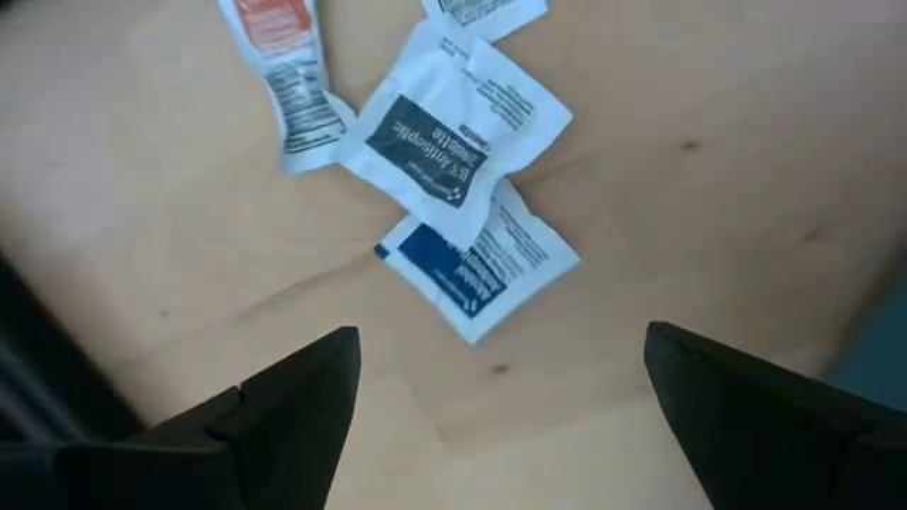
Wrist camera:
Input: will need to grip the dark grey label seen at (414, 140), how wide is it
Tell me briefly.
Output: About 0.7 inches, judging by the image.
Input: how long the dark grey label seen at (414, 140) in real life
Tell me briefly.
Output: Looks like 1.3 inches.
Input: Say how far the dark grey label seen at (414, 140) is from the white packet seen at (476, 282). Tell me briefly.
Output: Close to 2.0 inches.
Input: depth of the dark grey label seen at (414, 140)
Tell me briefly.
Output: 5.6 inches from the camera.
